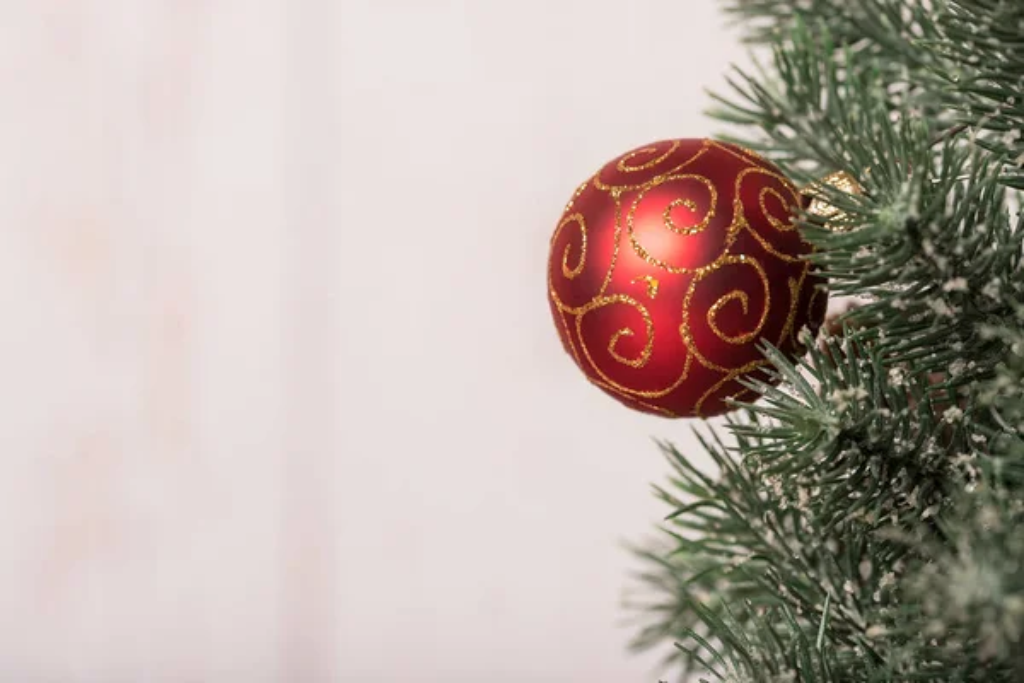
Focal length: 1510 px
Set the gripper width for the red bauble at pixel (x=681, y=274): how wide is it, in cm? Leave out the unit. 6.0
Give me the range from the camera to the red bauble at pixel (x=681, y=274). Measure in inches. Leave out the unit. 12.7
